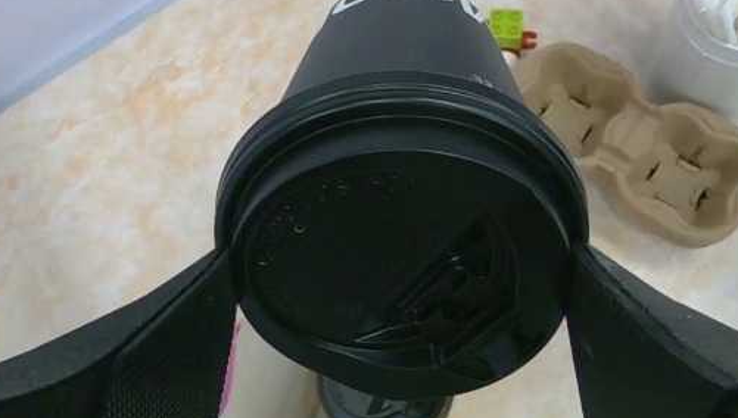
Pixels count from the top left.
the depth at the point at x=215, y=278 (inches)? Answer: about 5.0 inches
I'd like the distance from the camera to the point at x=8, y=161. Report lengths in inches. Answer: about 27.9 inches
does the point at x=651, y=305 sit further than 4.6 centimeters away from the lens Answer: yes
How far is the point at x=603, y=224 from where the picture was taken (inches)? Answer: about 22.2 inches
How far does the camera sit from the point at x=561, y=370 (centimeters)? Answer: about 53.8 centimeters
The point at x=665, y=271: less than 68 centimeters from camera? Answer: yes
